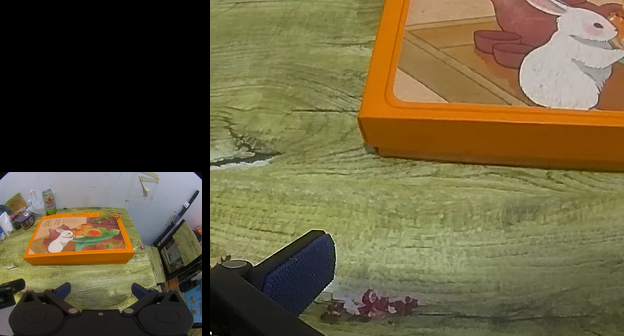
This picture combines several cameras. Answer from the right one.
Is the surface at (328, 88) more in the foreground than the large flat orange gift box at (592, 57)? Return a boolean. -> false
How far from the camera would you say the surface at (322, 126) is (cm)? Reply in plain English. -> Measured from the camera, the surface at (322, 126) is 37.6cm away.
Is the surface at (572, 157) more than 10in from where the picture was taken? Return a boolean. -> true
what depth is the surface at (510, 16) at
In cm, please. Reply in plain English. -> The surface at (510, 16) lies at roughly 33.8cm from the camera.
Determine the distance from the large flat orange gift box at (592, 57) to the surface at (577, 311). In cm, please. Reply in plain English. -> The large flat orange gift box at (592, 57) and the surface at (577, 311) sit about 18.4cm from each other.
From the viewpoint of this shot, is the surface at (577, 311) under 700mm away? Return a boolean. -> true
